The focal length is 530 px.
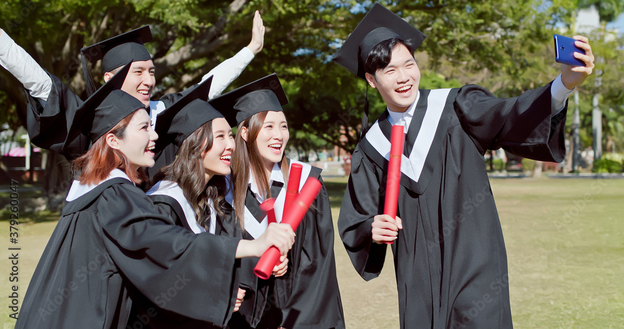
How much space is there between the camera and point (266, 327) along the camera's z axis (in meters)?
3.23

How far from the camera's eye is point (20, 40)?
11.2 m

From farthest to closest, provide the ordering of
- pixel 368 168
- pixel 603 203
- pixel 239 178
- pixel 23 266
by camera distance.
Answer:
pixel 603 203 → pixel 23 266 → pixel 239 178 → pixel 368 168

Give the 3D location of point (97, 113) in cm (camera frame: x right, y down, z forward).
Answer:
(-105, -25, 259)

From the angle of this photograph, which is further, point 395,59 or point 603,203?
point 603,203

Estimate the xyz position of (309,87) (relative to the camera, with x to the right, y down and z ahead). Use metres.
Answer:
(-0.07, -2.42, 16.69)

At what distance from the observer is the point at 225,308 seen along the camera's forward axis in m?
2.20

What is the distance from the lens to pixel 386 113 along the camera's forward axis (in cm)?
290

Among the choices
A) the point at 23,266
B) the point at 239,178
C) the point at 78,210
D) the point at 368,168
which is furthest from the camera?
the point at 23,266

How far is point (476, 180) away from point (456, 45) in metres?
10.6

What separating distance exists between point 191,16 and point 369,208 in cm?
847

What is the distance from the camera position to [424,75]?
2516 cm

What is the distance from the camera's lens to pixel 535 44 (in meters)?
15.7

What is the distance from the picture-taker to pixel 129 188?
2.36 meters

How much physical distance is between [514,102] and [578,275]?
5.59 meters

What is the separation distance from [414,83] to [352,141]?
933 inches

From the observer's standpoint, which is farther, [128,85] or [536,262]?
[536,262]

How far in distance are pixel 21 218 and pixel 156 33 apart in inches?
246

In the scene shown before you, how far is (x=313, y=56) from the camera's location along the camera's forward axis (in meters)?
15.2

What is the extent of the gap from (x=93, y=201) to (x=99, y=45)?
2156mm

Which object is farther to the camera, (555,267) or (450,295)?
(555,267)

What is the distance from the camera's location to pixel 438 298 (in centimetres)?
248

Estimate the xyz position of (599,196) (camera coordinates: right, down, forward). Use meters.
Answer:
(10.42, 1.15, 19.19)
